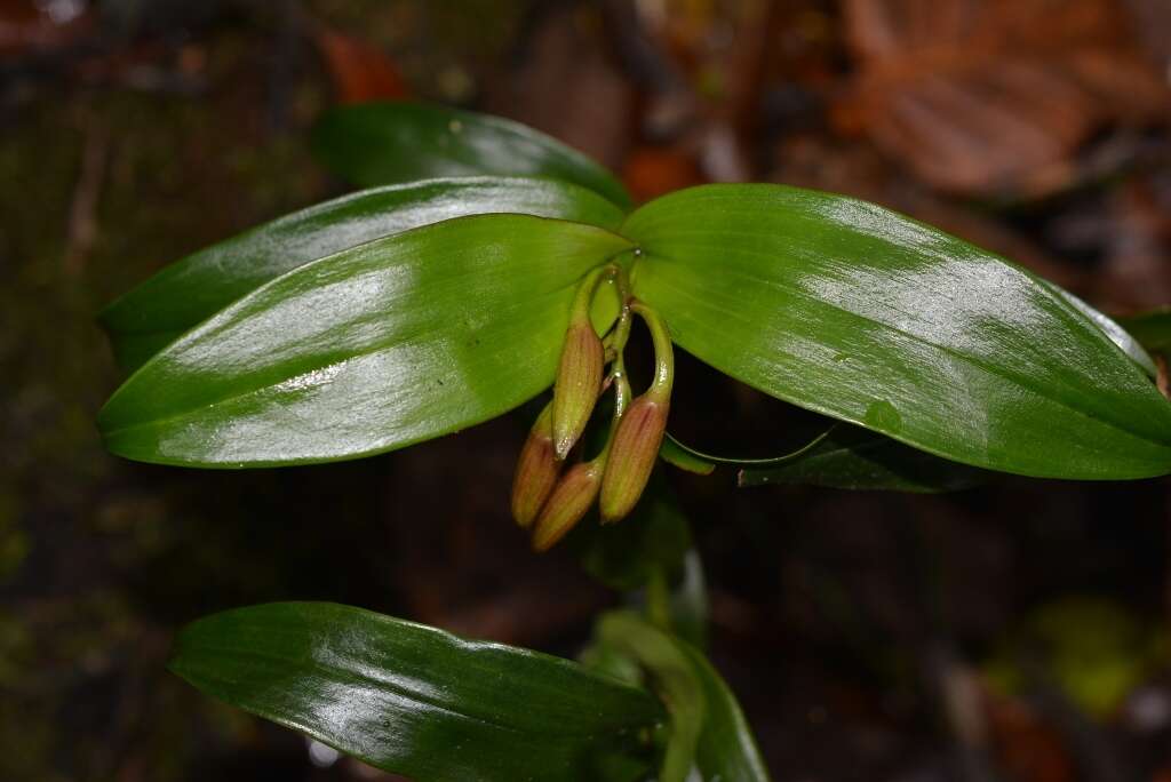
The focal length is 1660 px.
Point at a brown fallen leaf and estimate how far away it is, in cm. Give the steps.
Pixel: (358, 68)
Edges: (313, 36), (400, 98)
Apparent size = √((400 − 313)² + (98 − 36)²) = 107 px
True size ≈ 2.1 cm
Depth = focal length × true size ÷ apparent size = 1660 × 2.1 ÷ 107 = 32.6 cm
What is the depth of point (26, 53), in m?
0.319
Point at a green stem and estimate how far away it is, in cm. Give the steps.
Pixel: (660, 351)
Edges: (642, 302), (668, 399)
Apparent size = √((668 − 642)² + (399 − 302)²) = 100 px
True size ≈ 1.1 cm
Depth = focal length × true size ÷ apparent size = 1660 × 1.1 ÷ 100 = 18.3 cm
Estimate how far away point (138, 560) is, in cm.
32.5
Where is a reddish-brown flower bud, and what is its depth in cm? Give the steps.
Pixel: (576, 384)
Edges: (563, 457), (588, 316)
Apparent size = √((588 − 563)² + (457 − 316)²) = 143 px
True size ≈ 1.5 cm
Depth = focal length × true size ÷ apparent size = 1660 × 1.5 ÷ 143 = 17.4 cm
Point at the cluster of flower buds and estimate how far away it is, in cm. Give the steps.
Pixel: (573, 411)
Edges: (549, 547), (624, 273)
Apparent size = √((624 − 549)² + (547 − 273)²) = 284 px
True size ≈ 3.1 cm
Depth = focal length × true size ÷ apparent size = 1660 × 3.1 ÷ 284 = 18.1 cm
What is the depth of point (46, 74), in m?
0.321
